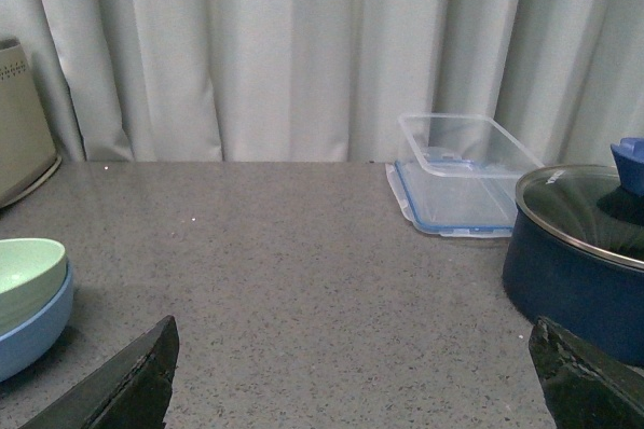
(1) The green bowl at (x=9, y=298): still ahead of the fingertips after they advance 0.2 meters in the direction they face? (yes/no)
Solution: no
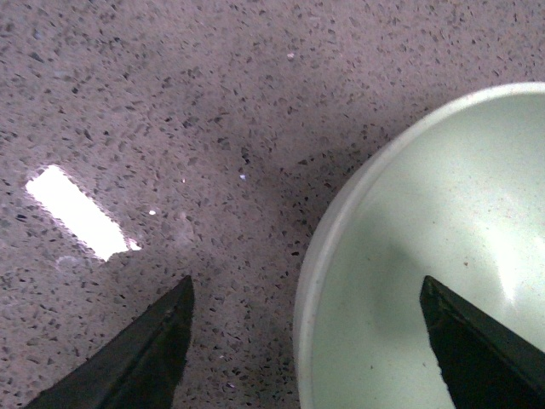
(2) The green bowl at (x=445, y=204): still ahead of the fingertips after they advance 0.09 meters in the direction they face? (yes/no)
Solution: no
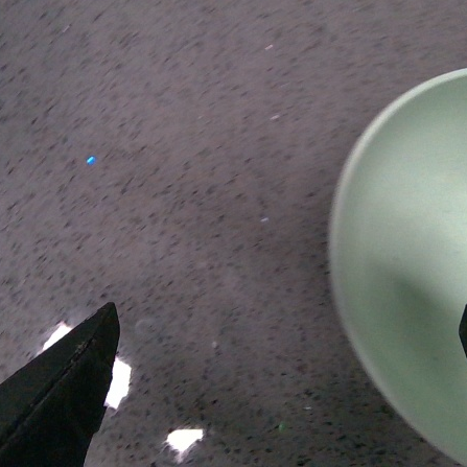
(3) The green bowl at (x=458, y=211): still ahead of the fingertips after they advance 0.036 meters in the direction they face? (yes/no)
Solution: yes
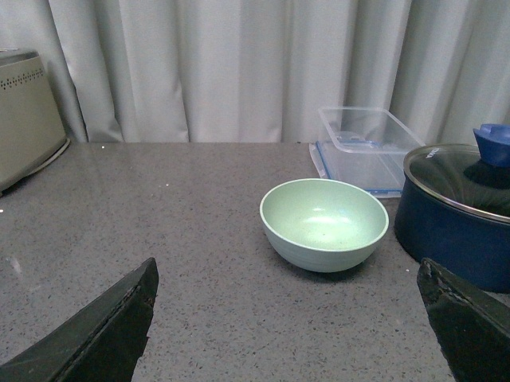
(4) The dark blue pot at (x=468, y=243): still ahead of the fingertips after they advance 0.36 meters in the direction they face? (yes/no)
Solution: no
